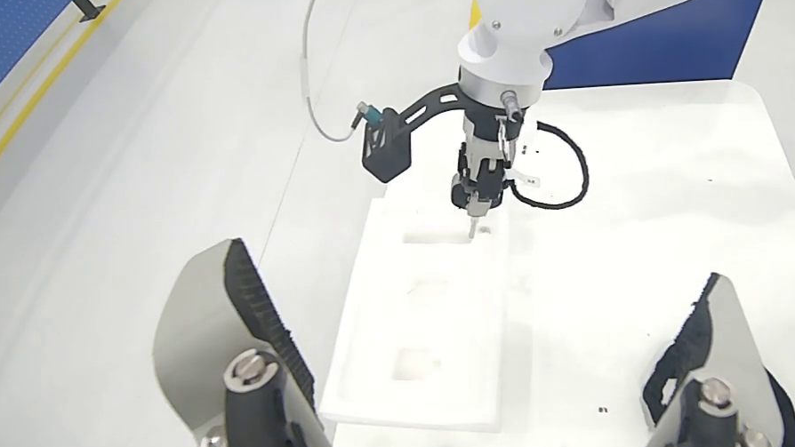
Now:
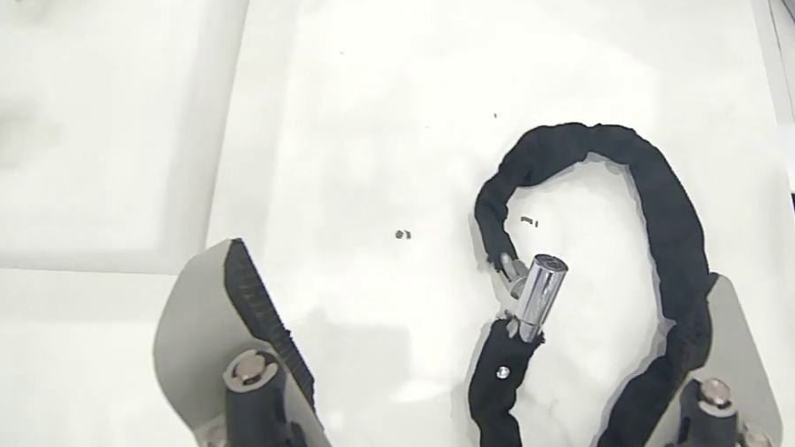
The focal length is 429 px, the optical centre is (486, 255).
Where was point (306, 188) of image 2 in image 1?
[548, 384]
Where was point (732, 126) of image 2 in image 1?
out of view
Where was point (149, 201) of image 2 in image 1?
[487, 397]
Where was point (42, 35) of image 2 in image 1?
[422, 312]
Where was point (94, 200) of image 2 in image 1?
[461, 397]
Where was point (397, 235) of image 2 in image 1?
[599, 410]
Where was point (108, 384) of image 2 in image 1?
out of view
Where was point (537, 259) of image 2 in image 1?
hidden
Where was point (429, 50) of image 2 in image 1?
[604, 298]
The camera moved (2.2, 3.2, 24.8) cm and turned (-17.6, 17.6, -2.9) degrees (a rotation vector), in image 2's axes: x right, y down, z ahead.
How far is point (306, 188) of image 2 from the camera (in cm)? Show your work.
Same point in image 1: (548, 384)
Lens distortion: small
With the camera's turn undone = (548, 384) rotated by (17.6, -17.6, 2.9) degrees = (411, 247)
Disparity in x = 411 - 306 = 105 px
Pixels from centre = 411 - 486 = -75 px
Depth = (focal length · move right - pixels from centre · move ahead) / disparity = (429 · 2.2 - (-75) · 24.8) / 105 = (943.8 - (-1860)) / 105 = 2803.8 / 105 = 26.7 cm
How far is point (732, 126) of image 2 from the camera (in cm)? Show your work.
Same point in image 1: out of view, so can't triangulate
Depth by eye ≈ 32.4 cm
